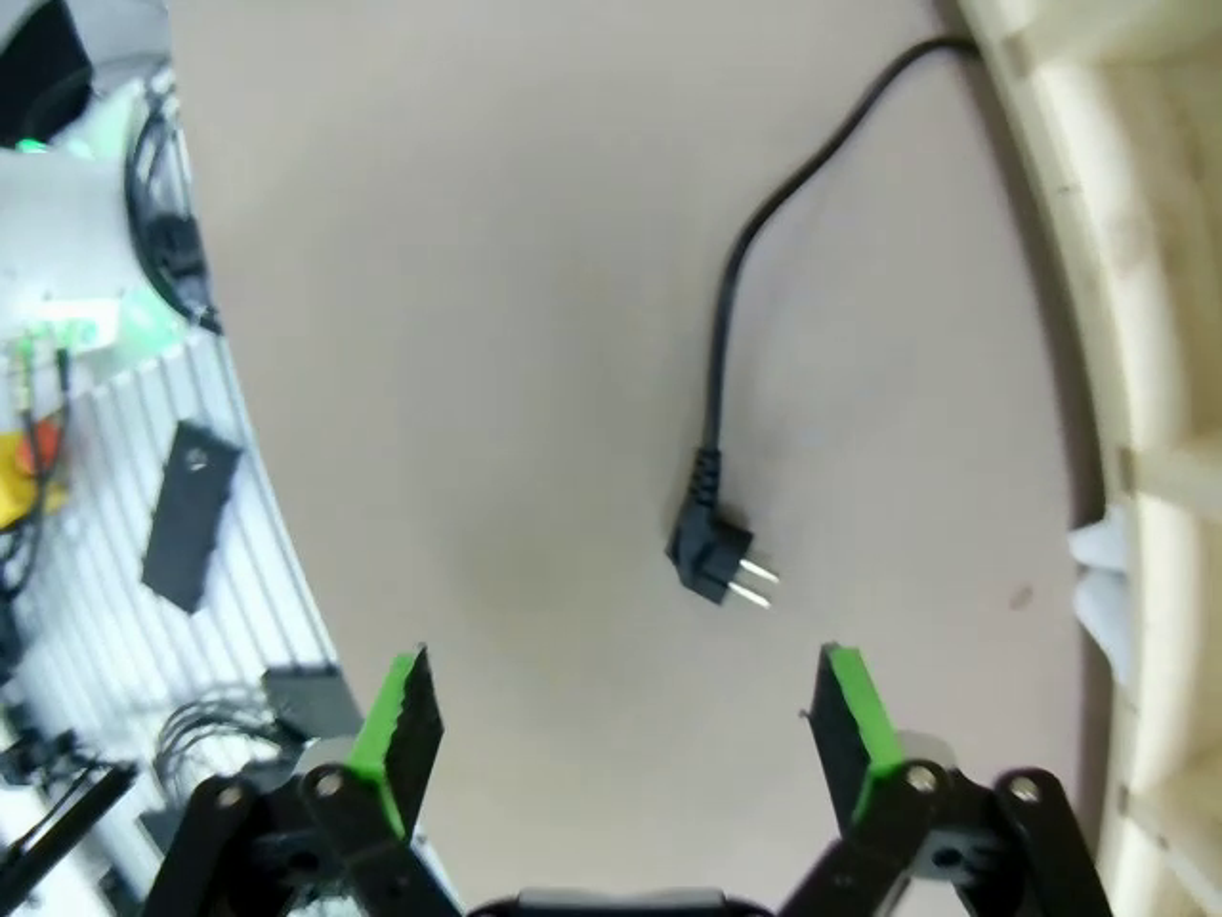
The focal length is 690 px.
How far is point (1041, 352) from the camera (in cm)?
29.6
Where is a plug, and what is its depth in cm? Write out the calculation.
Location: (707, 549)
Edge pixels: (671, 557), (737, 527)
Size in pixels = sqrt((737 - 671)**2 + (557 - 527)**2) = 72 px
True size ~ 3.2 cm
Depth = focal length * true size / size in pixels = 690 * 3.2 / 72 = 30.7 cm
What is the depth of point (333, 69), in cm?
28.5
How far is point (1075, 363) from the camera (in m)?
0.296
